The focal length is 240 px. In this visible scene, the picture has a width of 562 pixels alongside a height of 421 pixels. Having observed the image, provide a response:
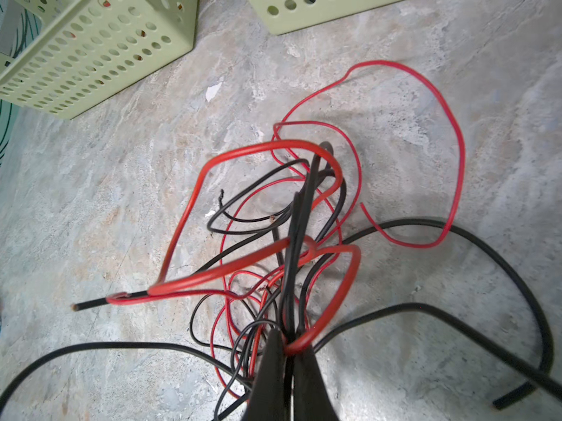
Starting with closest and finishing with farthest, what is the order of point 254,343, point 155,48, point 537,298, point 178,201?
point 537,298, point 254,343, point 178,201, point 155,48

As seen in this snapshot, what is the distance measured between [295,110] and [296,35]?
0.210 feet

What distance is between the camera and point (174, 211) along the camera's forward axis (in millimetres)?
220

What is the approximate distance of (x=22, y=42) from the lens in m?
0.550

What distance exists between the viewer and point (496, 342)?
0.102 meters

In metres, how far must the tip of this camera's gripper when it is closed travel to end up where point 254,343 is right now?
0.061

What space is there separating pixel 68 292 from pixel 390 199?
348 mm

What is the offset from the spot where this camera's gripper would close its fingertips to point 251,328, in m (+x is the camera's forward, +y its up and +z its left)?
(0.052, -0.018, 0.020)

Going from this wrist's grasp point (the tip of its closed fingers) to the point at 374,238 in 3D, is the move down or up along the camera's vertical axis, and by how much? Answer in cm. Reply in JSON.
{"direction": "up", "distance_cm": 3.4}

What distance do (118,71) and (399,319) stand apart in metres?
0.354

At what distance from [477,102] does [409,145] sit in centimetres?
3.8

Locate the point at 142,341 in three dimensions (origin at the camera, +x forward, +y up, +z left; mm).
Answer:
(207, -105, 118)

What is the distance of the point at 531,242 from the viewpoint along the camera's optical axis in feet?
0.337

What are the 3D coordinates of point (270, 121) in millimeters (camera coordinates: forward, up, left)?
(186, 66, 7)

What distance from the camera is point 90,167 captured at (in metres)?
0.311

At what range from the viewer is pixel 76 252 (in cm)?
28.8

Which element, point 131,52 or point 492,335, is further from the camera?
point 131,52

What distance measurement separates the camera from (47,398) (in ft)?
0.847

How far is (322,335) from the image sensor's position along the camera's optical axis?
138mm

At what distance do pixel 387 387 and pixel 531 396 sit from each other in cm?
5.6

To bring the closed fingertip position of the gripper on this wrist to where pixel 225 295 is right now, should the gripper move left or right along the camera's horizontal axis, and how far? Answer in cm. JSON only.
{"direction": "left", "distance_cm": 4.2}

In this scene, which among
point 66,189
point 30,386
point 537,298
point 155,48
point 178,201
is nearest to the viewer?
point 537,298

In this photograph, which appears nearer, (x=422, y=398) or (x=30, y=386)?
(x=422, y=398)

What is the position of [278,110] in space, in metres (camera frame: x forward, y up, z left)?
(0.185, 0.073, 0.001)

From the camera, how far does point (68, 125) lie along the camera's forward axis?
0.370 m

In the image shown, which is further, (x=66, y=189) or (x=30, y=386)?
(x=66, y=189)

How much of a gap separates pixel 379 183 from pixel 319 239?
47 millimetres
